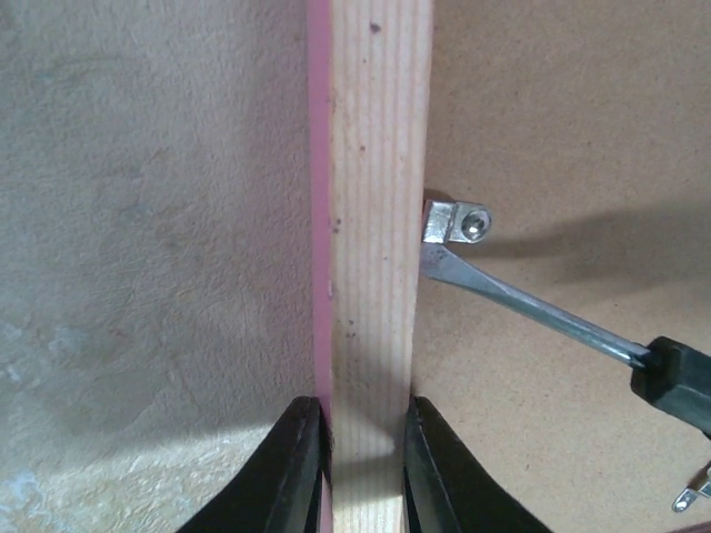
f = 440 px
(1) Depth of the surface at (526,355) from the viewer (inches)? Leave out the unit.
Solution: 3.9
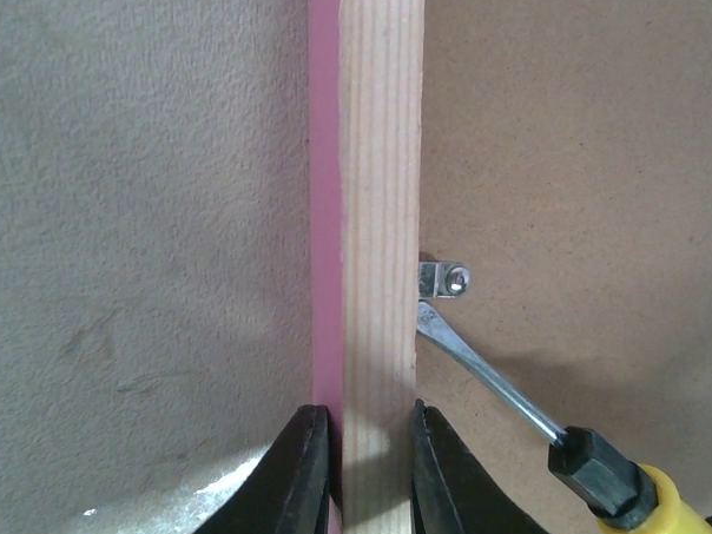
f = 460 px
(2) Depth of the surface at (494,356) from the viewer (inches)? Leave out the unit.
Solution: 4.6
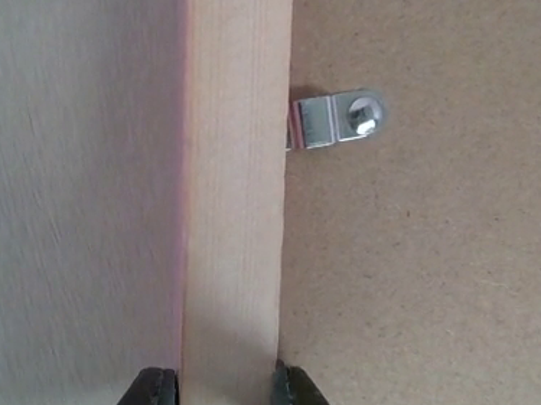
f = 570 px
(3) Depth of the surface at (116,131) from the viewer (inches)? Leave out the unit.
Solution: 3.7
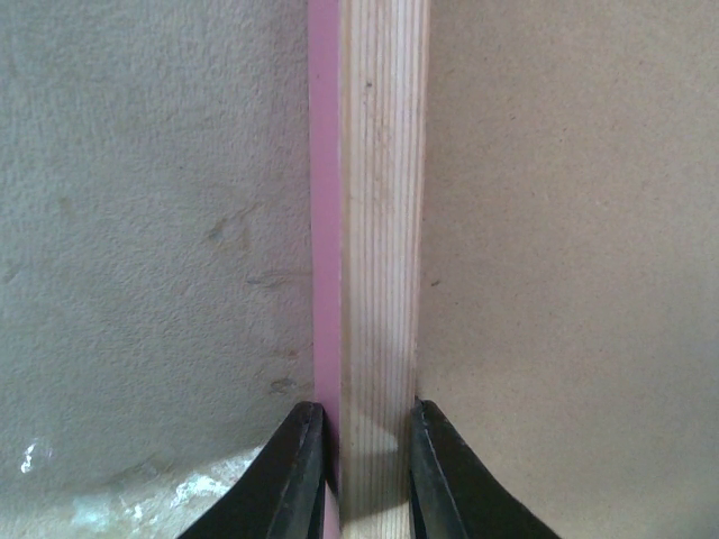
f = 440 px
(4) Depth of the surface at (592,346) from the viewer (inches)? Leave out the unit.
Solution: 4.6
